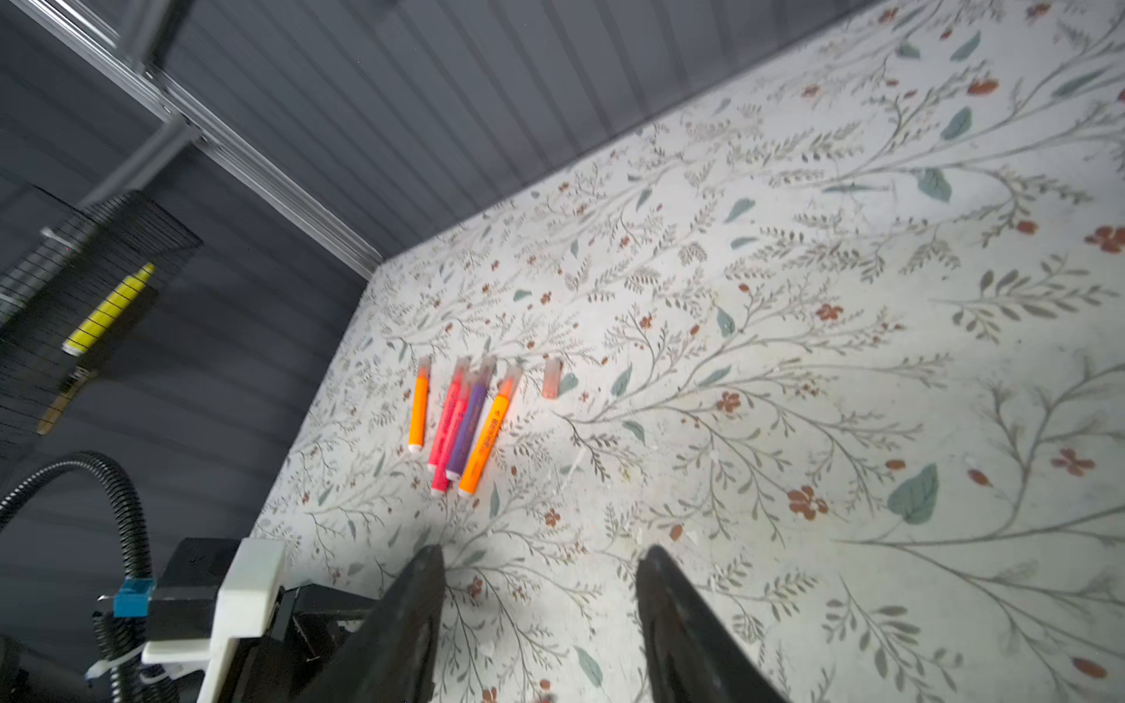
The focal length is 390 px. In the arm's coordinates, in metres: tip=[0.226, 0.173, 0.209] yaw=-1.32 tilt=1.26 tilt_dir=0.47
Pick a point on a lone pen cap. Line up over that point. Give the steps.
Lone pen cap: pixel (552, 376)
Going straight down, the gripper lands at: (741, 647)
Error right in the image ≈ -0.107 m
Error up in the image ≈ 0.210 m
Image right, in the arm's axes = (cos(yaw), sin(yaw)) = (cos(-1.32), sin(-1.32)) = (0.248, -0.969)
Image up, in the arm's axes = (-sin(yaw), cos(yaw)) = (0.969, 0.248)
Move = error right · image right + error up · image up = -0.107 · (0.248, -0.969) + 0.210 · (0.969, 0.248) = (0.177, 0.156) m
New position = tip + move = (0.226, 0.173) + (0.177, 0.156) = (0.403, 0.329) m
Length of the move = √(0.177² + 0.156²) = 0.236 m
Lined up to begin with (within 0.02 m)? 0.236 ≥ 0.02, so no
